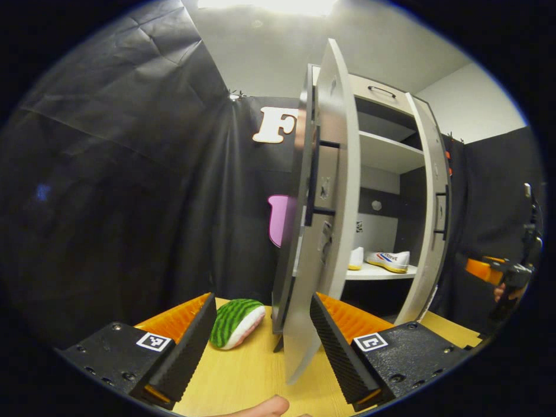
Give a pixel on a white shoe cabinet, and its distance along the optical axis in mm.

(x=388, y=154), 558 mm

In this picture, how far from the camera is the watermelon-patterned plush?

478 mm.

Where along the depth axis is pixel (x=374, y=157), counting from the camera?

612 mm.

Which of these two is further from the camera: pixel (x=158, y=283), pixel (x=154, y=103)?

Pixel (x=158, y=283).

